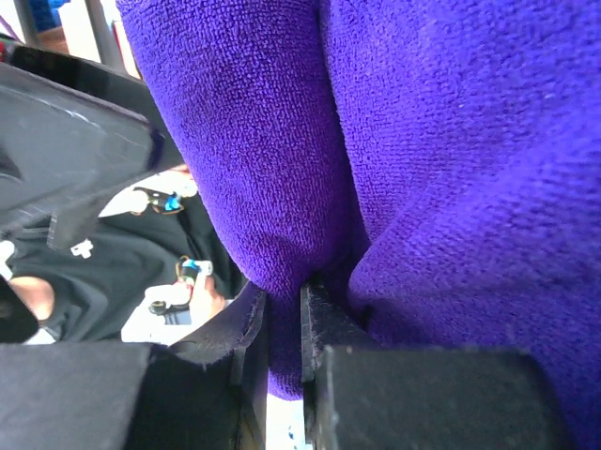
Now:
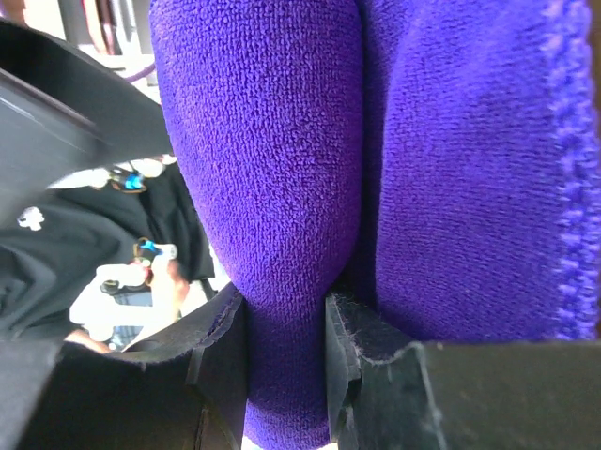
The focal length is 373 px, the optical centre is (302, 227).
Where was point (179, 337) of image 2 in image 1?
on the gripper
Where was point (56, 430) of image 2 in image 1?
on the gripper
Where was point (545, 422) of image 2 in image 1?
on the gripper
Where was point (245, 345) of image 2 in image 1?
on the gripper
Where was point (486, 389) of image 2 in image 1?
on the gripper
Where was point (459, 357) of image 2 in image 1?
on the gripper
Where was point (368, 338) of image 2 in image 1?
on the gripper
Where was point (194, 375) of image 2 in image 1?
on the gripper
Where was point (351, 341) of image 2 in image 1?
on the gripper
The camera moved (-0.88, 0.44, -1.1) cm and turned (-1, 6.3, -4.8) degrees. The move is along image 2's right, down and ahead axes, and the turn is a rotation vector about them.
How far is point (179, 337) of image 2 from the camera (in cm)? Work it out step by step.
In image 1: it moves with the camera, so can't triangulate
Depth by eye ≈ 8.1 cm
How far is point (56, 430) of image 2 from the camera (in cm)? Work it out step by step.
In image 1: it moves with the camera, so can't triangulate
Depth by eye ≈ 3.2 cm
